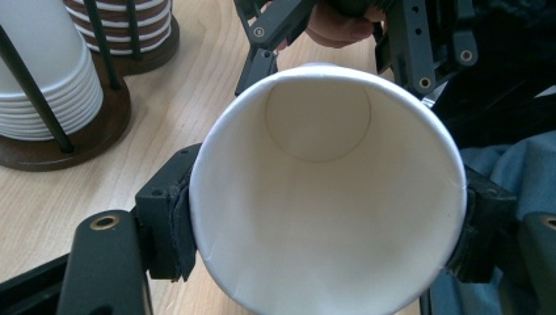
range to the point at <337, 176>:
11.5 centimetres
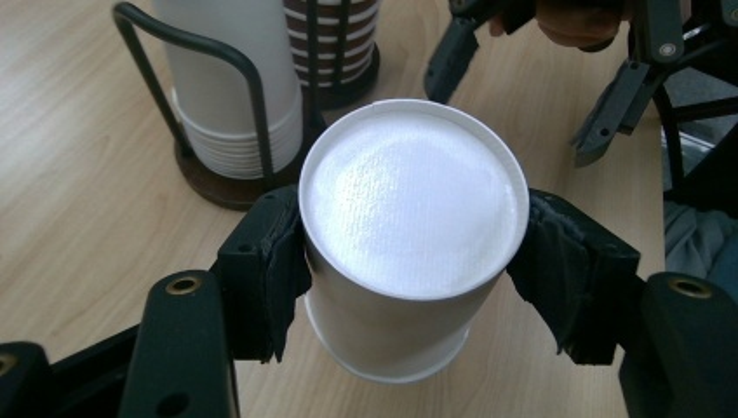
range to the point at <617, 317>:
7.2 centimetres
